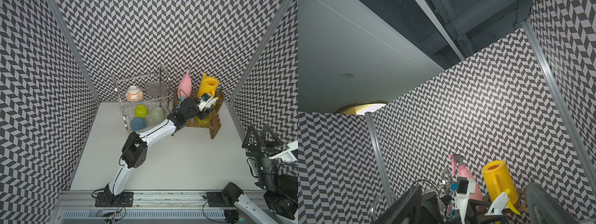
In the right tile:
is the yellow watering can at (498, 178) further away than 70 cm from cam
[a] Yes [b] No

b

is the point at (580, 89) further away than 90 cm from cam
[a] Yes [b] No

b

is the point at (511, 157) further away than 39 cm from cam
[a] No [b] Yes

b

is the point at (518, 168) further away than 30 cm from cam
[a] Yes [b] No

a

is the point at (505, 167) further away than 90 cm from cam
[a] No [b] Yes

a

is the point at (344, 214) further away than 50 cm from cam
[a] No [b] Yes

b

